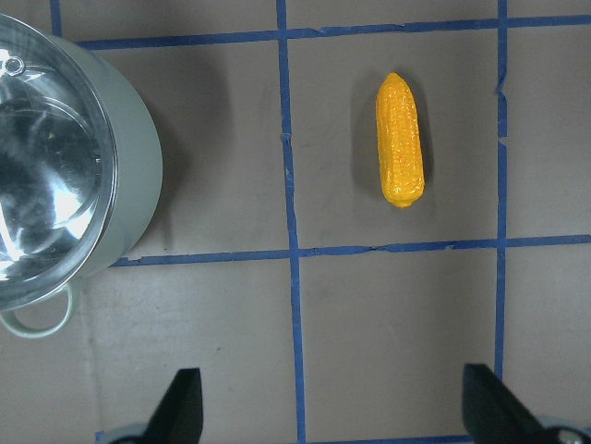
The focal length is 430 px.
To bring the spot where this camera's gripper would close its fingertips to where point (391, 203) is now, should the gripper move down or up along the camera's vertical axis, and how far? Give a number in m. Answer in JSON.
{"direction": "up", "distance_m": 0.077}

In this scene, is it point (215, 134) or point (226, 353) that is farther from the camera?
point (226, 353)

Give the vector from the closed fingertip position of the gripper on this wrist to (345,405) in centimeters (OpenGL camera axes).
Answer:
(4.3, -16.2, -35.0)

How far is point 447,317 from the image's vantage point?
49.6 centimetres

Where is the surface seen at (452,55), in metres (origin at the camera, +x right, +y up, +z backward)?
(0.162, 0.176, -0.459)

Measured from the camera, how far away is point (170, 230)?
1.583 feet

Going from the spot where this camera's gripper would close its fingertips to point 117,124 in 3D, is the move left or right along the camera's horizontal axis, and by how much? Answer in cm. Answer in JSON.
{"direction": "left", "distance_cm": 16.2}

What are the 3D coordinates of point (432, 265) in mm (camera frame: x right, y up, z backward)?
(150, -52, -488)

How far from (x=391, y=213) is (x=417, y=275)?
0.258 ft

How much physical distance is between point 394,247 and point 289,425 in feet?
0.813

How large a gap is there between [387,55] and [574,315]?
0.369 metres

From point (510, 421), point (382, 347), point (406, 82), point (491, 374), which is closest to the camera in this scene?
point (510, 421)

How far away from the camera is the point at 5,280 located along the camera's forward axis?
1.217 ft

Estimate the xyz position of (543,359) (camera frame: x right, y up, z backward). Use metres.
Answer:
(0.287, -0.166, -0.503)

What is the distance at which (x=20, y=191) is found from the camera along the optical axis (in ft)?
1.406

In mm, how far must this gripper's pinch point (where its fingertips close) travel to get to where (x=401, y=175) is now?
308

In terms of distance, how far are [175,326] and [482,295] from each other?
1.172ft

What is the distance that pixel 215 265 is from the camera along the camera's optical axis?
0.488m

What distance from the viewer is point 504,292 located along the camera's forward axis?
49.3 cm

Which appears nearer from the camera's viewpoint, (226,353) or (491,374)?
(491,374)

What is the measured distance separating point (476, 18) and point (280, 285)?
361 mm

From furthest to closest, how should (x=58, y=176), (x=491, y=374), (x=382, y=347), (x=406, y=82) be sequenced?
1. (x=382, y=347)
2. (x=406, y=82)
3. (x=58, y=176)
4. (x=491, y=374)

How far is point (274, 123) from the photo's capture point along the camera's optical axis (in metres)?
0.468

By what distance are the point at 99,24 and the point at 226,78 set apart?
14.6 centimetres

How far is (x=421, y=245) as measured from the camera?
48.6cm

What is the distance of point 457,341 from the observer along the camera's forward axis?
0.500 meters
